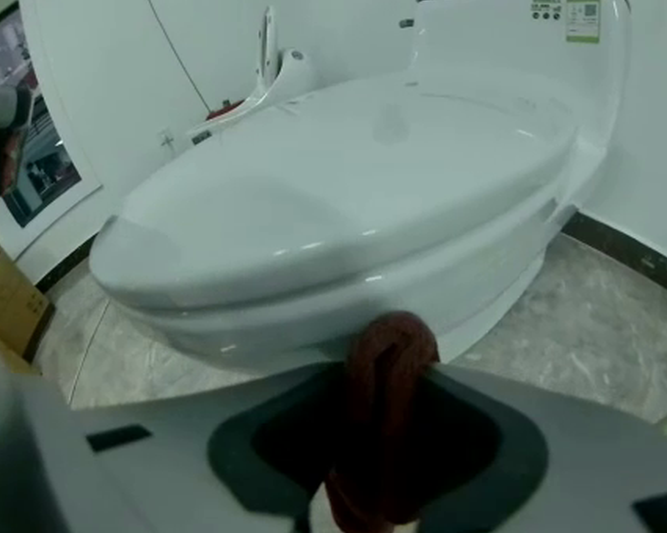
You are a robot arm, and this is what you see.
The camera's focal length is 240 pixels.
How far from the camera would you say the dark red cloth at <394, 345> is in centimetres? Number only. 9
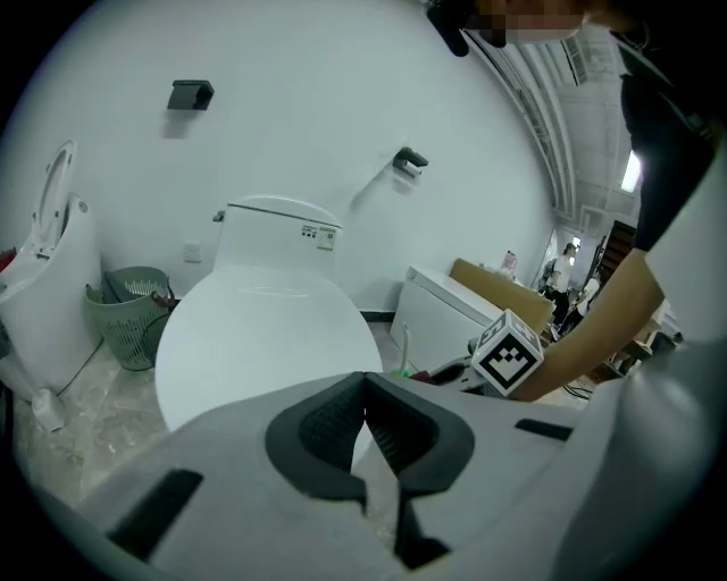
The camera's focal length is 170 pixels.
How far from the camera would you say pixel <332, 139> is in centimetres? Number only. 65
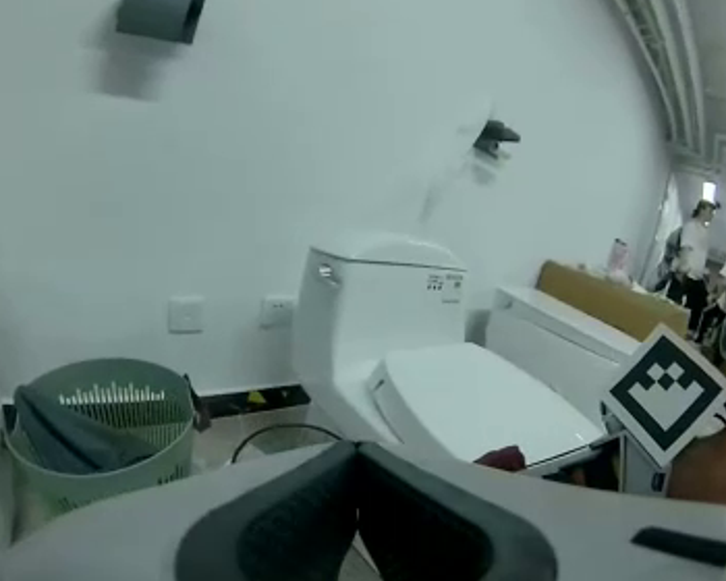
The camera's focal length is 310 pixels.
How far from the camera would you say pixel <299, 386> is in centimetres? Number only. 103
